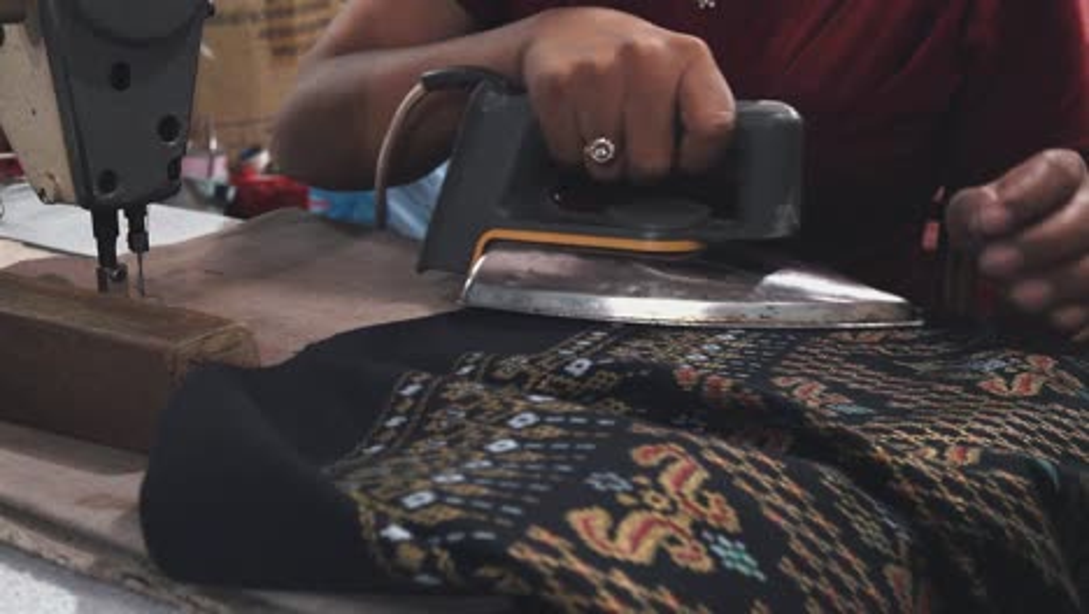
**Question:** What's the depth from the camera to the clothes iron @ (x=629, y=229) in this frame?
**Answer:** I'd say 0.870 metres.

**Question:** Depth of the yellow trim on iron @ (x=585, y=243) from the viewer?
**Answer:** Estimated at 0.873 metres.

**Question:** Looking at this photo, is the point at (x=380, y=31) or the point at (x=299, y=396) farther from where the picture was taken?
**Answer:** That would be the point at (x=380, y=31).

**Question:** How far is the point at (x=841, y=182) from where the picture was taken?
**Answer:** Maybe 1.029 metres.

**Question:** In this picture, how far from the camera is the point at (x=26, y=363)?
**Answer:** About 0.757 metres.

